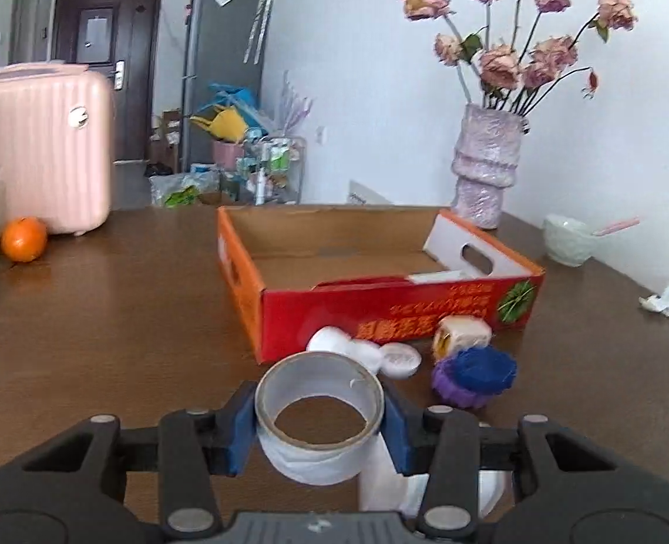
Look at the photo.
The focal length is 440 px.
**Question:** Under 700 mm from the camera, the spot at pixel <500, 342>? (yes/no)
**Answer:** yes

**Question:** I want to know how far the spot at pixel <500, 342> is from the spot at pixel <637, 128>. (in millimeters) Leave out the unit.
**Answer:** 594

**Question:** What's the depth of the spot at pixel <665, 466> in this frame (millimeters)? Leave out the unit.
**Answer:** 281

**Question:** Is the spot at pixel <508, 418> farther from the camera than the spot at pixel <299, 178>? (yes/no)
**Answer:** no

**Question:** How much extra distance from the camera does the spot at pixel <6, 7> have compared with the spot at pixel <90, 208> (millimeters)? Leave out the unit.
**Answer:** 1513

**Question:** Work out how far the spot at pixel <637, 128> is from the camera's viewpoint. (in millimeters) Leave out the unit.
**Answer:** 678

